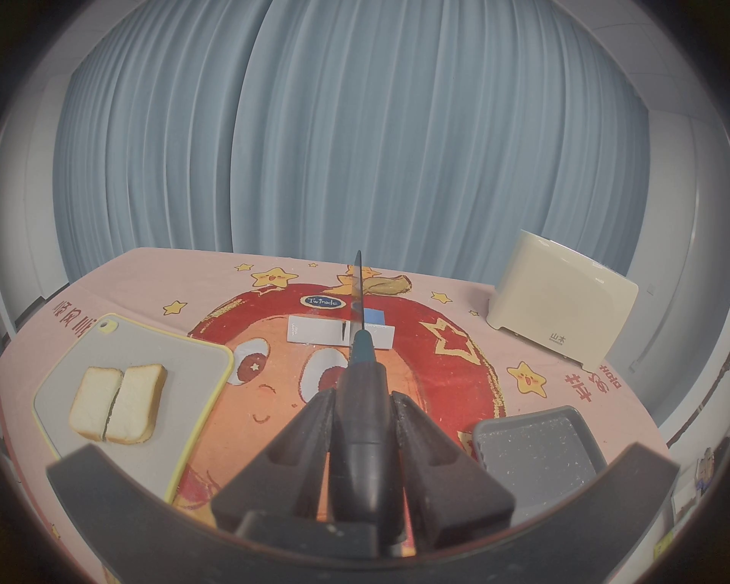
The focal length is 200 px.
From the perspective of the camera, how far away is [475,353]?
0.229m

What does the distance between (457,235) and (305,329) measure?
3.021 feet

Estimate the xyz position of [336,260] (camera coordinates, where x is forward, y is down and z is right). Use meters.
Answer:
(0.939, -0.153, -0.135)

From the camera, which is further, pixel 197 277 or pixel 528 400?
pixel 197 277

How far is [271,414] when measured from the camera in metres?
0.132

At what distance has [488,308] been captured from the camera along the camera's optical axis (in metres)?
0.344

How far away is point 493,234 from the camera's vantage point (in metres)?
0.882

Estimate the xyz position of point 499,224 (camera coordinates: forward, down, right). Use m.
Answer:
(0.855, -0.341, 0.682)

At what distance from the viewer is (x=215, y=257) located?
37.4cm

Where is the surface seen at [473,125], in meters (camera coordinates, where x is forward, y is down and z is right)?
(0.629, -0.724, 0.473)

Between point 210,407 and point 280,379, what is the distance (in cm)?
6.5

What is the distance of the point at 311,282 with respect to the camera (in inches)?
13.24

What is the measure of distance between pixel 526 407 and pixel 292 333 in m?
0.267

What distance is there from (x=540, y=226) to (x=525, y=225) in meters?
0.117

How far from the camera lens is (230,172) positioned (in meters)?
0.670

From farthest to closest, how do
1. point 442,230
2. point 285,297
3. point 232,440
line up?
point 442,230
point 285,297
point 232,440

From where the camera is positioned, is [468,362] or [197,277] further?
[197,277]

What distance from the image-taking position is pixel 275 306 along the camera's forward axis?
25.9cm

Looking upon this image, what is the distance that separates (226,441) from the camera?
103 millimetres

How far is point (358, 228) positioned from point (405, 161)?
1.174 feet

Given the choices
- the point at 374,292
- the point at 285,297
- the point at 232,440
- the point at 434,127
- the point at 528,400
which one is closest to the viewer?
the point at 232,440

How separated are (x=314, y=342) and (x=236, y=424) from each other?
10.9cm

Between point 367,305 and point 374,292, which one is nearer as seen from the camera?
point 367,305
